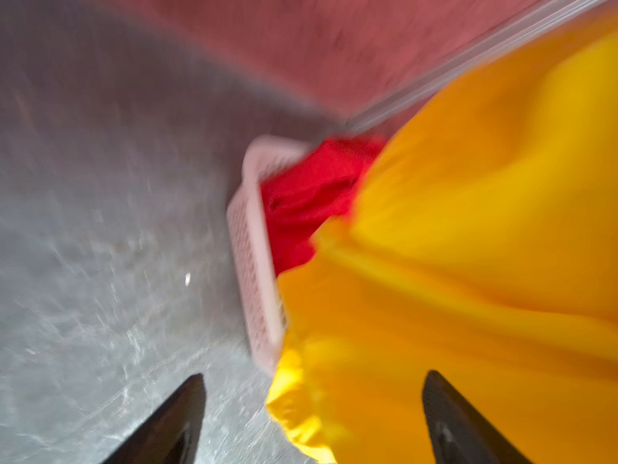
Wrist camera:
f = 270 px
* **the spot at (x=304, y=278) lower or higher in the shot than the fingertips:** higher
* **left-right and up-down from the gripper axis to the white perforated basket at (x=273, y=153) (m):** left by 0.040 and up by 0.032
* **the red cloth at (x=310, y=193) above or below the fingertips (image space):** above
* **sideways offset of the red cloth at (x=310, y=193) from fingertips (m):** left by 0.001
